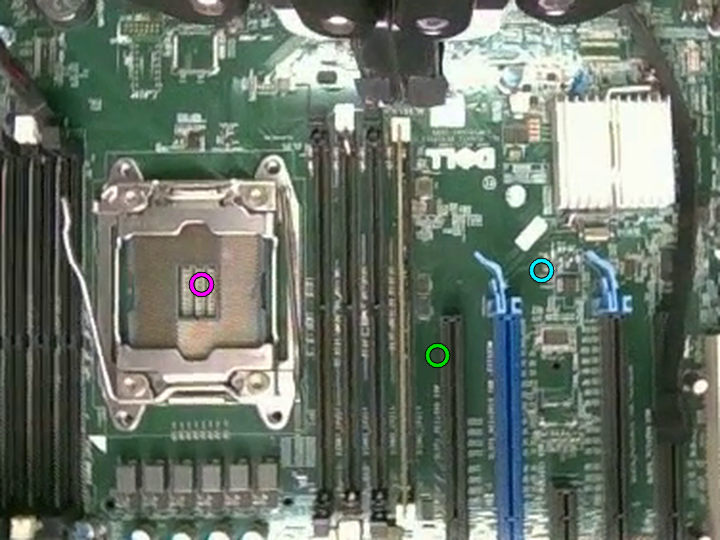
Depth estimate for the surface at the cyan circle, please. 0.286 m
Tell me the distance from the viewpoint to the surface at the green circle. 0.286 m
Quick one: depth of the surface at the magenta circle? 0.293 m
